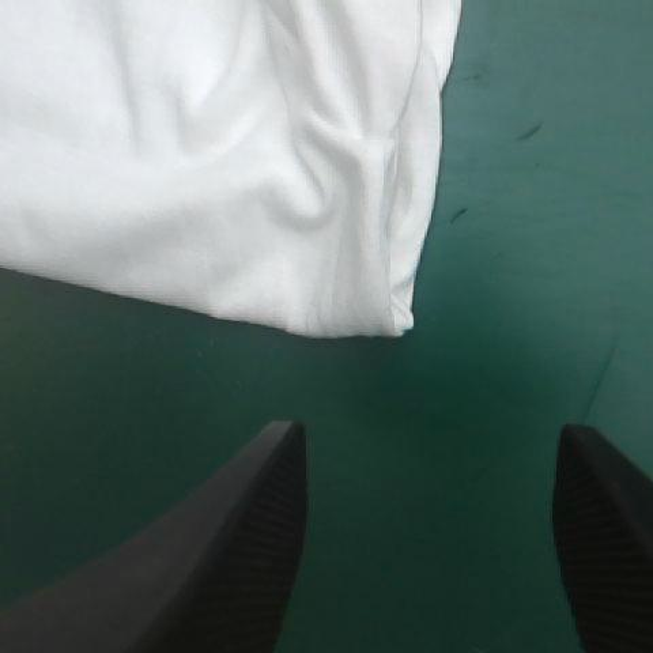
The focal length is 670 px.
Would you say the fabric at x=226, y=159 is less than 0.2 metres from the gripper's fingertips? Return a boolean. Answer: true
